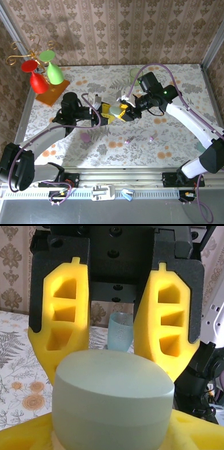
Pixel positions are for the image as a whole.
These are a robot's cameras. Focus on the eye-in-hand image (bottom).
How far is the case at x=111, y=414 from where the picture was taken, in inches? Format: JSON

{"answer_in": 2.3}

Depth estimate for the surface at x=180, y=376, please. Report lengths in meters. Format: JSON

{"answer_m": 0.493}

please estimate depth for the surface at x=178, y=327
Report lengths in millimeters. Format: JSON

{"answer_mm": 104}

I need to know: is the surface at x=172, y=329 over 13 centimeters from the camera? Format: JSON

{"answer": false}

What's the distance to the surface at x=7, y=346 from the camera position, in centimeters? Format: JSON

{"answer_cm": 53.7}

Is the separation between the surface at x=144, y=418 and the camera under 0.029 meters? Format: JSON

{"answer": false}

